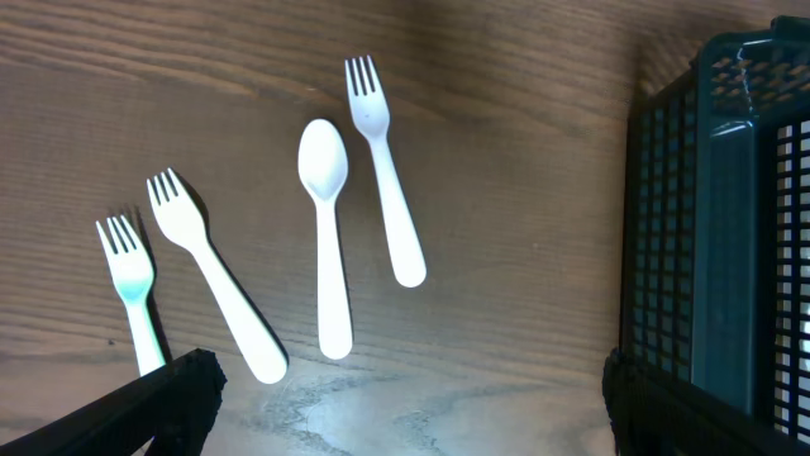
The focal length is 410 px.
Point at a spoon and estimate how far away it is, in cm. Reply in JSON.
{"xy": [322, 151], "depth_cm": 27.8}
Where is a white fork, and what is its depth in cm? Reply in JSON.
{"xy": [367, 99], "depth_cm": 28.6}
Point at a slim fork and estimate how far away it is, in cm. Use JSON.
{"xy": [128, 257], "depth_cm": 26.8}
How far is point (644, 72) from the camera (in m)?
0.309
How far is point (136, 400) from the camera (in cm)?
7.2
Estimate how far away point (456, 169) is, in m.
0.294
